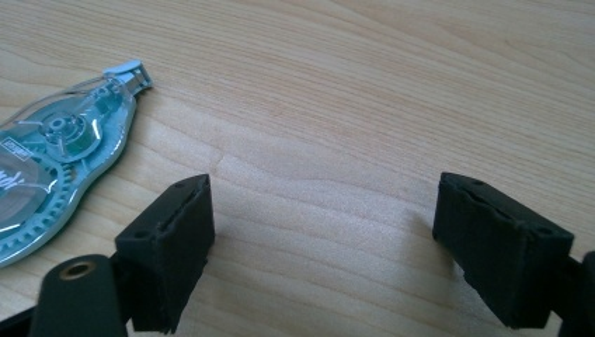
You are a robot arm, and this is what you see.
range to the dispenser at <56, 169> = 4.2 inches
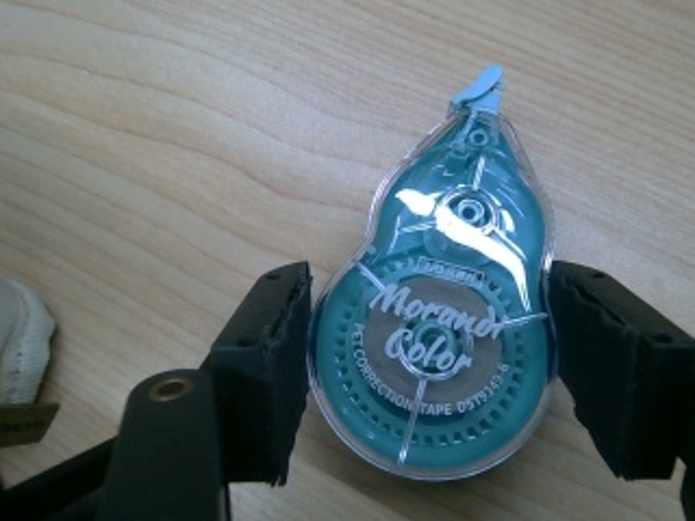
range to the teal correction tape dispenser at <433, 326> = 3.2 inches
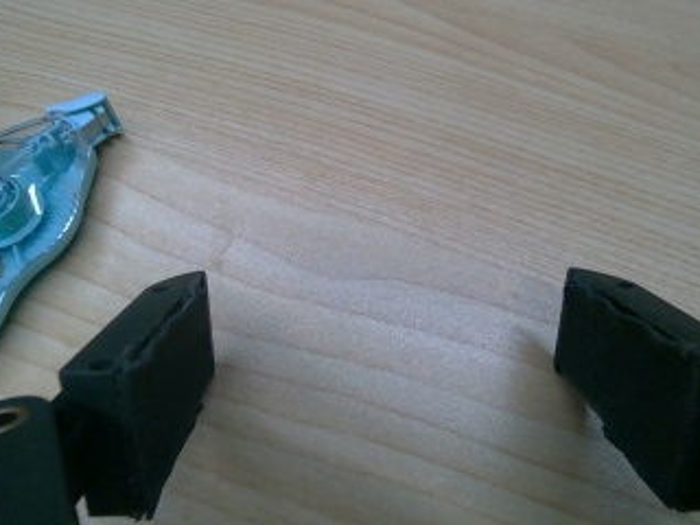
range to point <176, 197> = 5.0 inches
